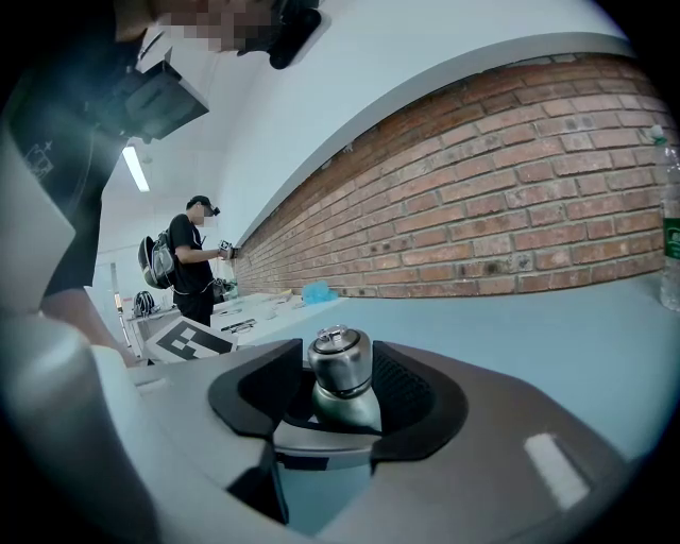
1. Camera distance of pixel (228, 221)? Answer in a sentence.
It's roughly 79.0 inches from the lens.
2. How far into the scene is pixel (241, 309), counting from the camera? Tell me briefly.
Maybe 37.5 inches.
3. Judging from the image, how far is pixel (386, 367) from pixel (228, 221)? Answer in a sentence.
They're about 102.4 inches apart.
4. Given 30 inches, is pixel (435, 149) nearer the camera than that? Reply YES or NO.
YES.
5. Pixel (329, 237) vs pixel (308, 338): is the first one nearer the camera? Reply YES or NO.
NO.
